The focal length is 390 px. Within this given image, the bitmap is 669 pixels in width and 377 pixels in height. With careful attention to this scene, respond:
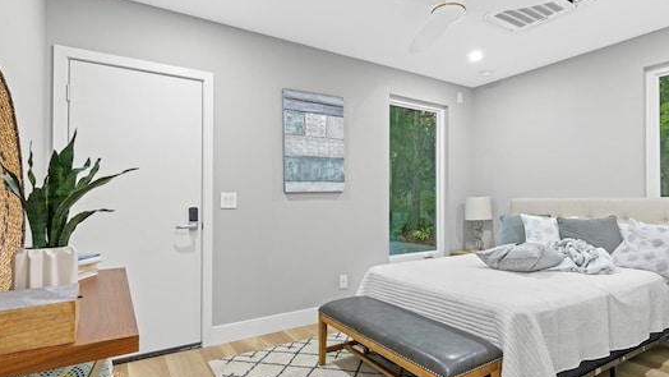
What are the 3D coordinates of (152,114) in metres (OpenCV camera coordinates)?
(-1.32, -0.54, 2.96)

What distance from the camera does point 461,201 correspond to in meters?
4.68

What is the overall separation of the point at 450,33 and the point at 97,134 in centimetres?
280

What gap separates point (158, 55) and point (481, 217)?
354 cm

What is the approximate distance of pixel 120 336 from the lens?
34.9 inches

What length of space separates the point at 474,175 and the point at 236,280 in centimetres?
312

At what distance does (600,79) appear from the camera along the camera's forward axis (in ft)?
11.5

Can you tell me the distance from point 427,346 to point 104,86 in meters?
2.69

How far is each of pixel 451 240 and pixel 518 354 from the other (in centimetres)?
293

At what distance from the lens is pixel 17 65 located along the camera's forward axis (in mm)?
1939

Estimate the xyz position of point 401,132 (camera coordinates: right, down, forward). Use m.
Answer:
(0.77, -0.63, 4.37)

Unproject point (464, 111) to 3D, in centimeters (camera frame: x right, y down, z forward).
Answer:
(162, -95, 474)

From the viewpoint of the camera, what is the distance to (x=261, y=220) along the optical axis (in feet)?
11.0

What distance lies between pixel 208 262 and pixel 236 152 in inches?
35.7

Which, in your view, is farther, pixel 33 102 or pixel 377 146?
pixel 377 146

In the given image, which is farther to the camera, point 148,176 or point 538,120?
point 538,120

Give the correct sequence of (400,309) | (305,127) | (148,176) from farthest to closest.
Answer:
(305,127), (148,176), (400,309)

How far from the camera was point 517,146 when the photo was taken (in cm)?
426

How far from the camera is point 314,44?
141 inches

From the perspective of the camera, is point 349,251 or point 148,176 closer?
point 148,176

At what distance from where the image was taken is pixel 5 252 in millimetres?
1269

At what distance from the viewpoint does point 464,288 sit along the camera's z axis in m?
2.17

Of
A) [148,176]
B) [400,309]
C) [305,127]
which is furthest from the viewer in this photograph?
[305,127]
